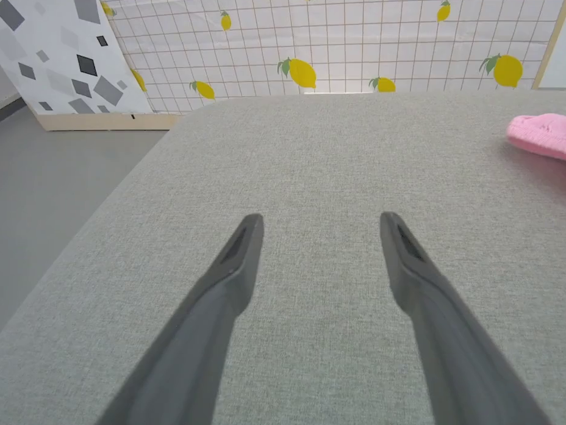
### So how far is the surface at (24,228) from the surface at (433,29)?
128.2 cm

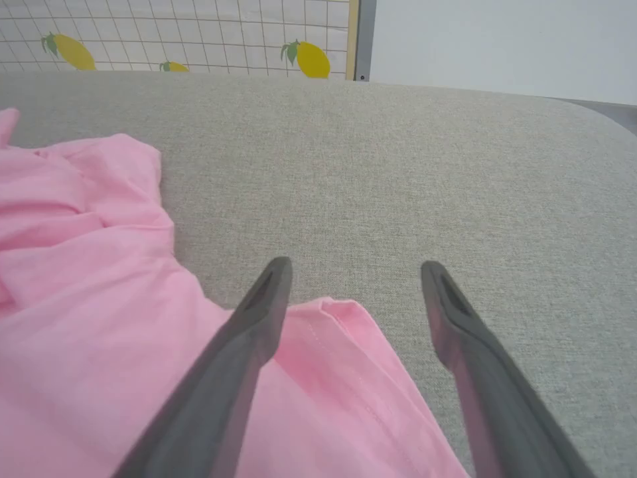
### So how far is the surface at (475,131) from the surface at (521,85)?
95.0 cm

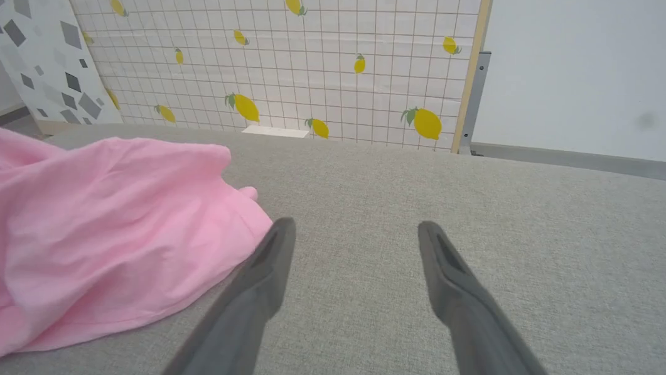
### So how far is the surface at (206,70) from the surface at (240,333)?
110.2 cm

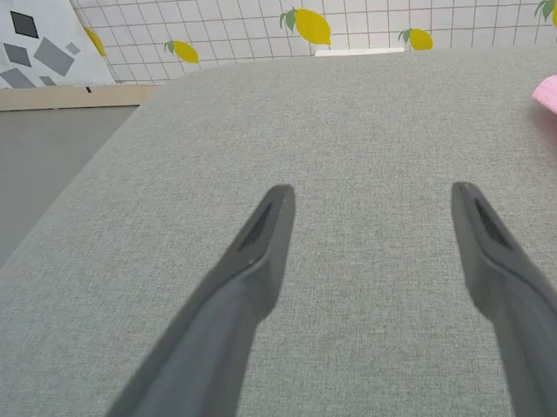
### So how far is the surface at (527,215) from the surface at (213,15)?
91.8 cm

